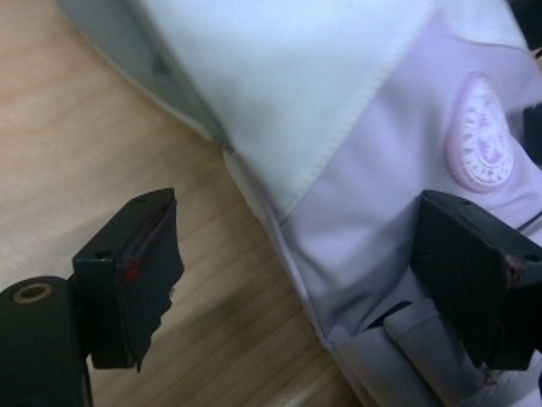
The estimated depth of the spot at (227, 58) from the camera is 7.3 cm.
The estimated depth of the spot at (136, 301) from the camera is 7.2 cm.
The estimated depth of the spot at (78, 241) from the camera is 11.8 cm.
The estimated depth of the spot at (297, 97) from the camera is 7.3 cm.
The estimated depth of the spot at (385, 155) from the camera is 8.2 cm.
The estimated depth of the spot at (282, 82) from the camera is 7.3 cm.
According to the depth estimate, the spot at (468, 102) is 8.5 cm from the camera.
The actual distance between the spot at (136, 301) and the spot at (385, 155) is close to 6.0 cm.
